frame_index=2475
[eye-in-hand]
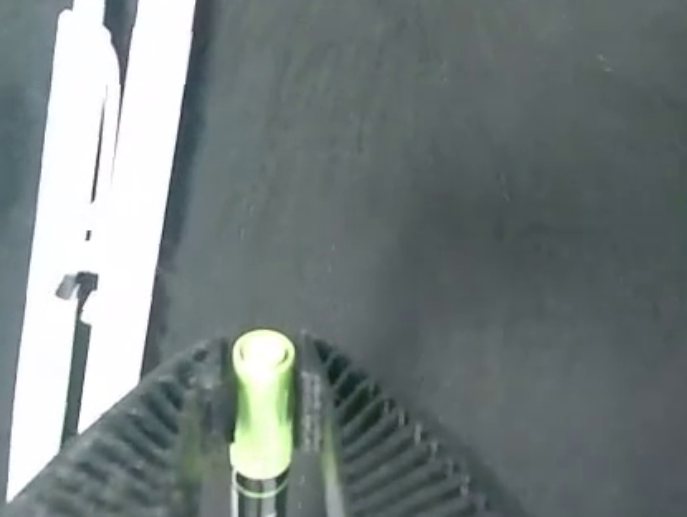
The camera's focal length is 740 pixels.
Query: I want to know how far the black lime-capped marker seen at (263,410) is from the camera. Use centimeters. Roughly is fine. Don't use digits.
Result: Twelve centimetres.
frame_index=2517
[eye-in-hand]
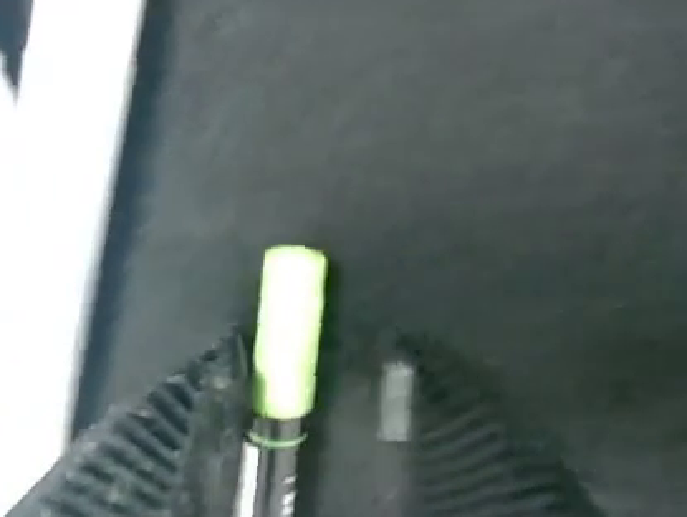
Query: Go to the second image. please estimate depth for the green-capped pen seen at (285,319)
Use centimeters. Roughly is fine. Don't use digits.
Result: Twelve centimetres.
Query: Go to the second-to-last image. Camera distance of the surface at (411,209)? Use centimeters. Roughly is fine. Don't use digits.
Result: Eighteen centimetres.
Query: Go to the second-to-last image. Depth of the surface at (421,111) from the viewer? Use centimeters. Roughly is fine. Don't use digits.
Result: Eighteen centimetres.
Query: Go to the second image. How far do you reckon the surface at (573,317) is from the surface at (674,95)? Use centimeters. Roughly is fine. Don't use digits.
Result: Four centimetres.
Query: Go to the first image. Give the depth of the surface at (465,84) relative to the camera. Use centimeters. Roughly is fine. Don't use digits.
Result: Eighteen centimetres.
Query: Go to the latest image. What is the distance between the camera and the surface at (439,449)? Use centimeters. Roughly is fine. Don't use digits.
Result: Ten centimetres.
